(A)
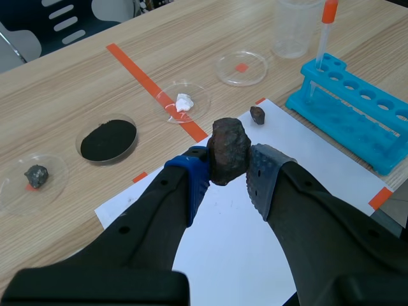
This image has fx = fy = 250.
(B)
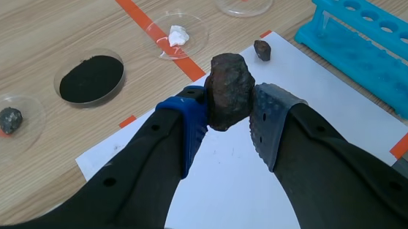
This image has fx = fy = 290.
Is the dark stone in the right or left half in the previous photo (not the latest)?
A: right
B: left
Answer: B: left
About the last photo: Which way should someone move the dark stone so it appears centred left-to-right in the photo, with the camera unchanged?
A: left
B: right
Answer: B: right
